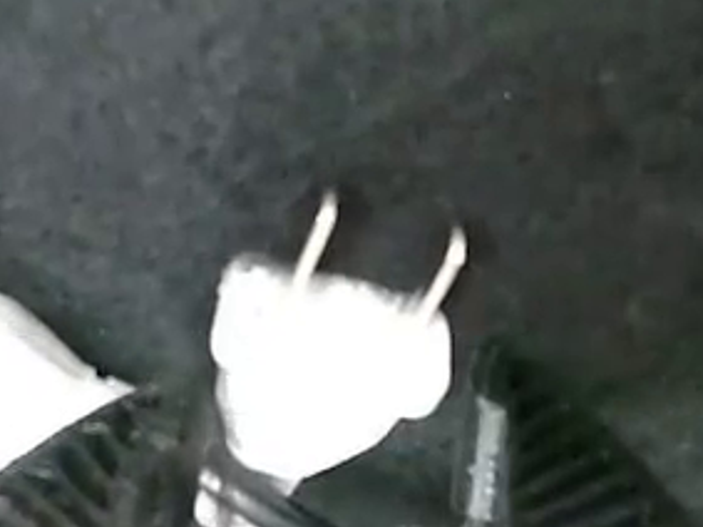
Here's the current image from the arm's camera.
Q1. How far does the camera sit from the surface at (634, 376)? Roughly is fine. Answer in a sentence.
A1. The depth at the surface at (634, 376) is 12 centimeters.

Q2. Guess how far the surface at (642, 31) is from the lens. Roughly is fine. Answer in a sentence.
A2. The range from the camera to the surface at (642, 31) is 10 centimeters.

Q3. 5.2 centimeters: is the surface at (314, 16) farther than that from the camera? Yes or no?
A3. yes

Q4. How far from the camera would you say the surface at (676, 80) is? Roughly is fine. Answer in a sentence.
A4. Looking through the camera, the surface at (676, 80) is about 10 centimeters away.

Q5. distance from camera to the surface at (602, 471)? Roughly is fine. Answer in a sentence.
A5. The depth of the surface at (602, 471) is 11 centimeters.

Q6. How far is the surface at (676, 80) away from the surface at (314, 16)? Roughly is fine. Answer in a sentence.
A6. The estimated distance from the surface at (314, 16) to the surface at (676, 80) is 3 centimeters.

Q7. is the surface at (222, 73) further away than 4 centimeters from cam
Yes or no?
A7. yes

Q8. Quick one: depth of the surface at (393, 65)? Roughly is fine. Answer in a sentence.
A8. The camera's distance to the surface at (393, 65) comes out to 10 centimeters.

